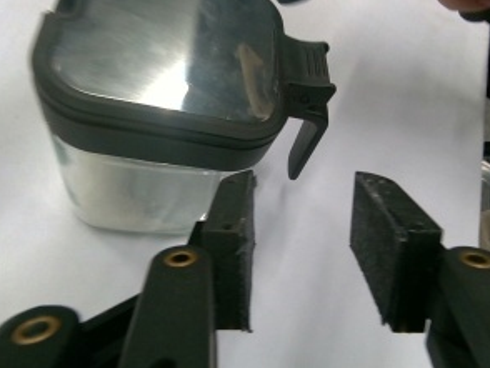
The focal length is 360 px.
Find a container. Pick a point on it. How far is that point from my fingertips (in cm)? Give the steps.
Where the fingertips would meet: pixel (300, 202), depth ~ 11.2 cm
Container: pixel (157, 97), depth ~ 10.3 cm
Ahead = object depth - fingertip depth = 10.3 - 11.2 = -0.9 cm
Right of the fingertips ~ -4.1 cm
Down from the fingertips ~ -3.0 cm
Total distance = sqrt(ahead**2 + right**2 + down**2) = sqrt((-0.9)**2 + (-4.1)**2 + (-3.0)**2) = 5.2 cm
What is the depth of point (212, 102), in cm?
10.9
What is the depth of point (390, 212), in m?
0.084
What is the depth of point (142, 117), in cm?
10.0
